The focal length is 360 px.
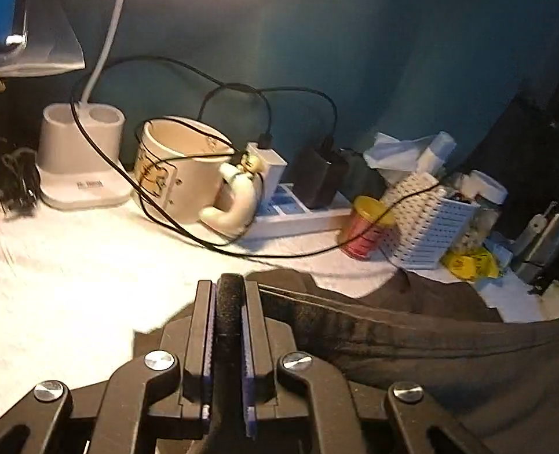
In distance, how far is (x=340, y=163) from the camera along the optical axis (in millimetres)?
412

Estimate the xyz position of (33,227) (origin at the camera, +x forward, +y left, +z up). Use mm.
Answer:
(260, 216, -4)

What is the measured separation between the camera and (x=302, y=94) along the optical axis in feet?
1.216

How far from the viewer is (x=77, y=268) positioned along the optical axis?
0.255 meters

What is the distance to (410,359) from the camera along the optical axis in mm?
145

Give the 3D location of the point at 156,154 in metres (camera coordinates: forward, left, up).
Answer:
(0.315, 0.115, 0.068)

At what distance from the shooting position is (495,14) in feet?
1.017

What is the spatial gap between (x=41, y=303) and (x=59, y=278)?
29mm

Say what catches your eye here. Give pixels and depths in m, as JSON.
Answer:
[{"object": "cream mug", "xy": [182, 172], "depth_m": 0.322}]

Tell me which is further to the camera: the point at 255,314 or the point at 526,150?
the point at 526,150

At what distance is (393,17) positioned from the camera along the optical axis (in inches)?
12.62

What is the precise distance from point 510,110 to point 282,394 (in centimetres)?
76.0

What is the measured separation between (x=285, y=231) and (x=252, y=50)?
203mm

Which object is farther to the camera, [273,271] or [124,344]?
[273,271]

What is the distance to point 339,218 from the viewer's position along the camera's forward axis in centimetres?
46.1

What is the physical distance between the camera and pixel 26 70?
19.4 cm

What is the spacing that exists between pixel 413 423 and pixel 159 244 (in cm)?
29.8

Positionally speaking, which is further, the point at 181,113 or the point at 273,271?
the point at 181,113
